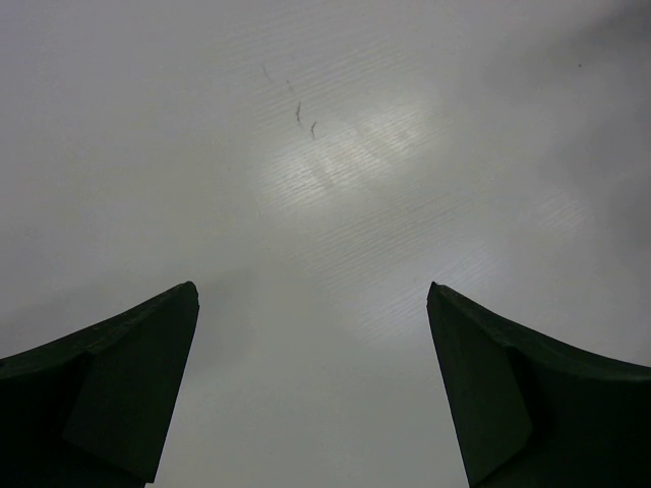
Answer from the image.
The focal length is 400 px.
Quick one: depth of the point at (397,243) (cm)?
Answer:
36.1 centimeters
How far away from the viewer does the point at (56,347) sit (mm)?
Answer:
88 millimeters
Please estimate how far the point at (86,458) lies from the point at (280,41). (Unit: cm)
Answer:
31.1 centimeters
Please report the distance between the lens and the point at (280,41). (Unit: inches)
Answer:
12.4 inches
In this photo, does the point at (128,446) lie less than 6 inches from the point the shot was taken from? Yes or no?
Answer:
yes
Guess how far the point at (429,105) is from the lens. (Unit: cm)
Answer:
35.6 centimeters
